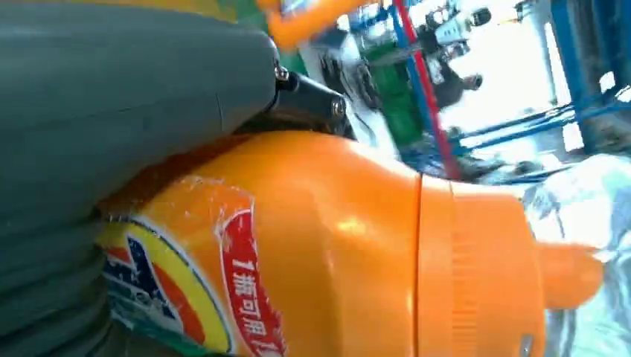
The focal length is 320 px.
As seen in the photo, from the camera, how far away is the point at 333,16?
50.3 cm
